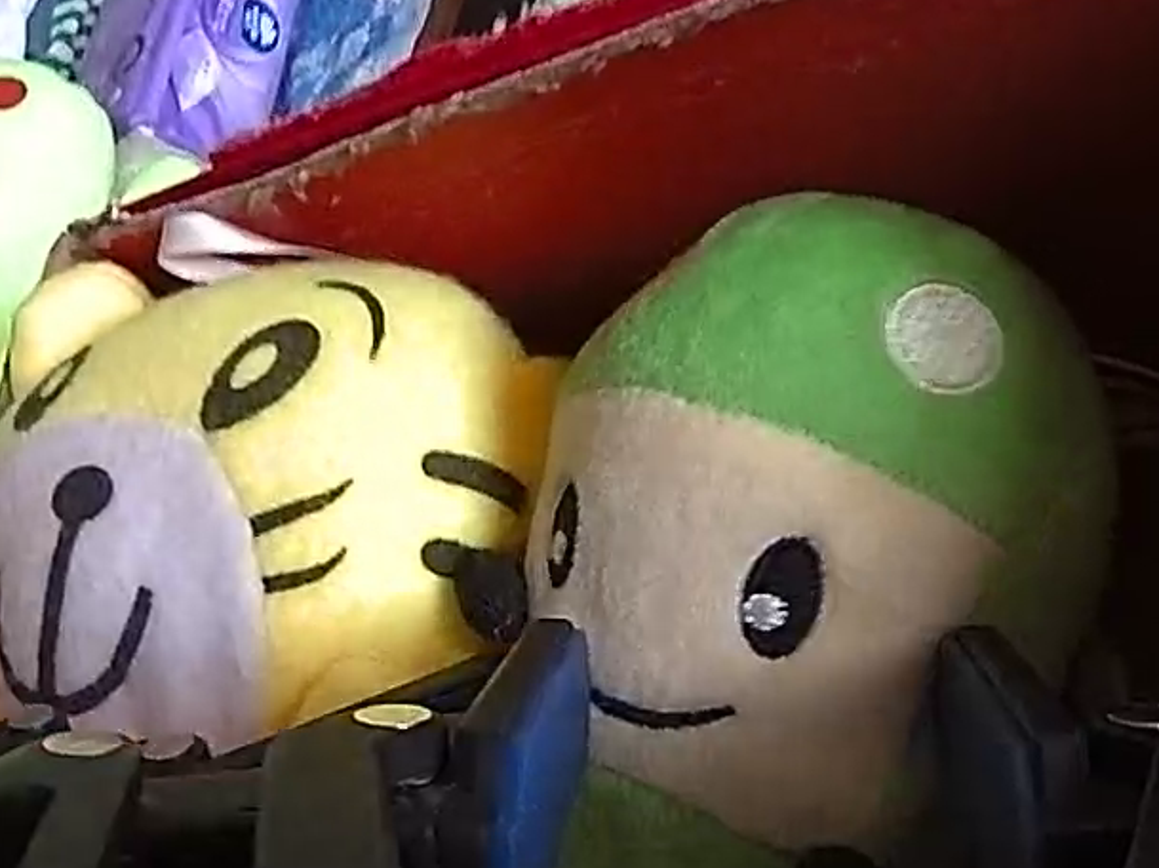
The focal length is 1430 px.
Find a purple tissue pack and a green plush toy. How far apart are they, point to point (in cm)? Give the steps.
Purple tissue pack: pixel (189, 52), depth ≈ 53.1 cm
Green plush toy: pixel (834, 448), depth ≈ 15.4 cm
Offset across the image ≈ 26.6 cm
Depth offset = 53.1 - 15.4 = 37.7 cm
Straight-line distance = √(offset across the image² + depth offset²) = √(26.6² + 37.7²) = 46.1 cm
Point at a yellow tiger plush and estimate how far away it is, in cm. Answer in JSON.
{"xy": [231, 492], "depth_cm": 18.5}
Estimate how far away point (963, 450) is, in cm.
15.5
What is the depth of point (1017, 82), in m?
0.164
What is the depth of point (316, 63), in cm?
55.6
